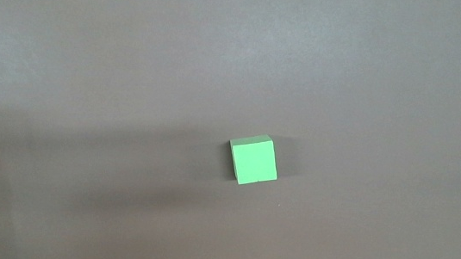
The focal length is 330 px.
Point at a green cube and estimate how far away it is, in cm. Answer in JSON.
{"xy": [252, 153], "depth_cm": 48.9}
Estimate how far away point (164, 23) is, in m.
0.496
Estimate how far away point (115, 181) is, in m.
0.566
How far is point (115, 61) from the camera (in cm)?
51.3
